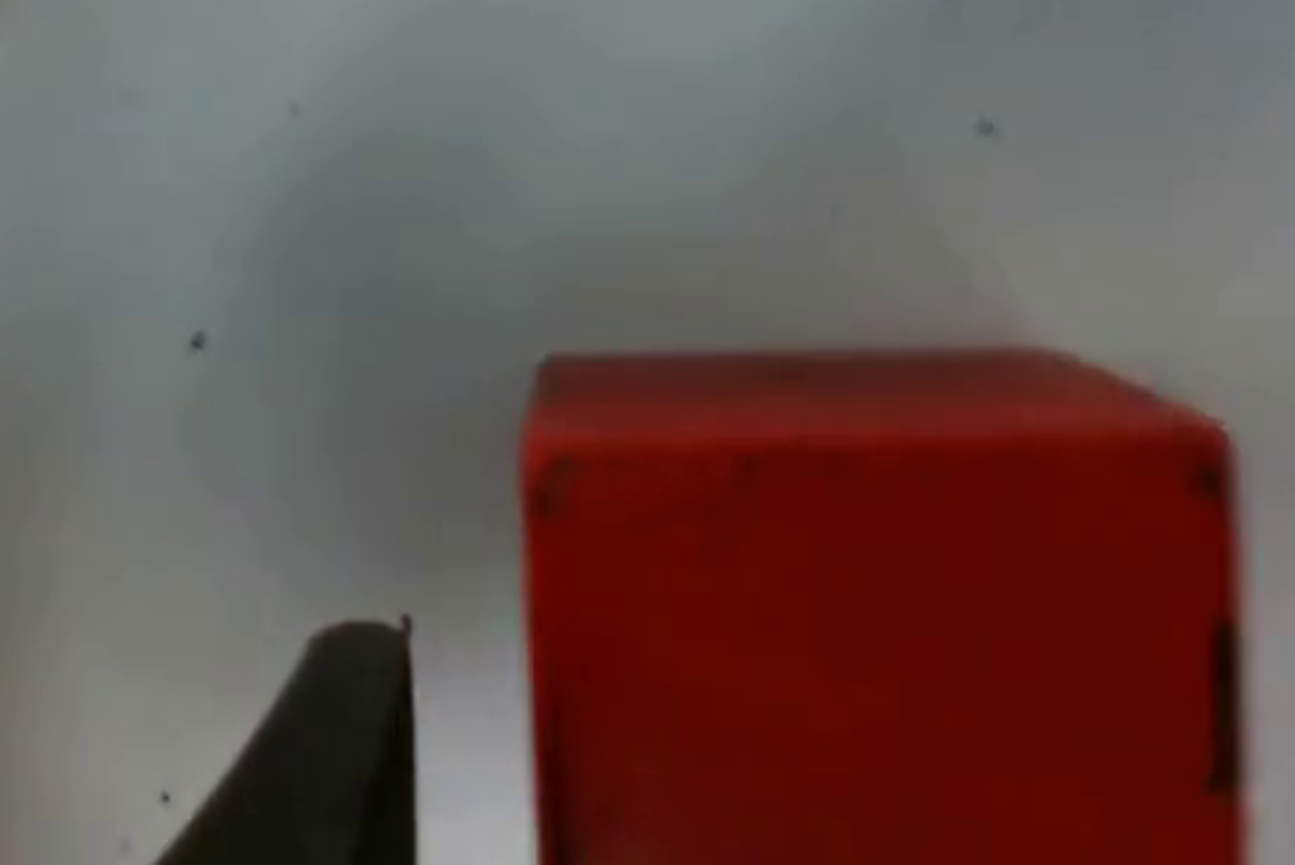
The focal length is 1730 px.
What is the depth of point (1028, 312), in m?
0.171
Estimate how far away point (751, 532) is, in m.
0.125
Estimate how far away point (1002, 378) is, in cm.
15.5
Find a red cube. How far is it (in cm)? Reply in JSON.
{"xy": [882, 618], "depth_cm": 12.4}
